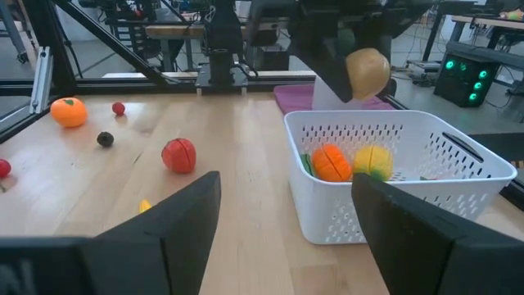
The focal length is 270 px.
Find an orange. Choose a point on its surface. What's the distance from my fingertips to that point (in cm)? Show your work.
Where the fingertips would meet: pixel (286, 190), depth ≈ 10.9 cm
Orange: pixel (332, 162), depth ≈ 31.9 cm
Ahead = object depth - fingertip depth = 31.9 - 10.9 = 21.0 cm
Right of the fingertips ≈ 7.6 cm
Down from the fingertips ≈ 0.2 cm
Straight-line distance = √(ahead² + right² + down²) = √(21.0² + 7.6² + 0.2²) = 22.3 cm
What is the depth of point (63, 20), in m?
0.576
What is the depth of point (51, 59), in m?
0.578
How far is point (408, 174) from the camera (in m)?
0.366
